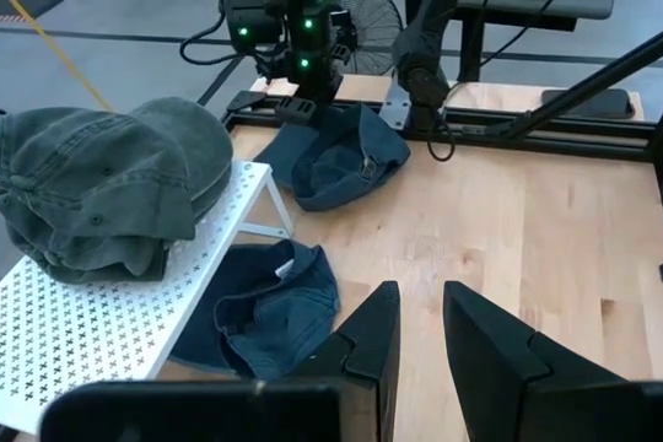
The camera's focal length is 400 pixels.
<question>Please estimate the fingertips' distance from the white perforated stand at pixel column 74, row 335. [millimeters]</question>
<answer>395</answer>
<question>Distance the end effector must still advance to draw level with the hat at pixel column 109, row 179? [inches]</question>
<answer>9.8</answer>
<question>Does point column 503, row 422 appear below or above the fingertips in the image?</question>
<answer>below</answer>
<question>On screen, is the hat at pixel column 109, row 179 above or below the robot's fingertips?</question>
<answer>above</answer>
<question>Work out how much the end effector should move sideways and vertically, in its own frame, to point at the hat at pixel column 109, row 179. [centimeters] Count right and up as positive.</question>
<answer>(-25.6, -2.8)</answer>
